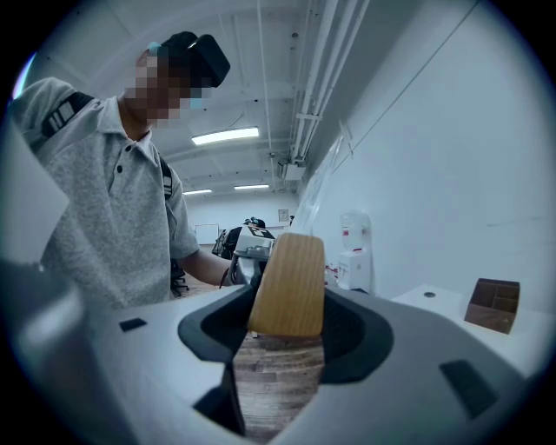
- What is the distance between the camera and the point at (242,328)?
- 73 millimetres.
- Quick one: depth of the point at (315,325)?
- 69 millimetres.
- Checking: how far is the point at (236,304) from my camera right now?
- 71 millimetres.
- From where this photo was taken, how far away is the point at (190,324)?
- 40 millimetres.
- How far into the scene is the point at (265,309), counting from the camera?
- 72 millimetres.
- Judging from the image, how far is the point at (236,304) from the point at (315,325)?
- 52 millimetres.
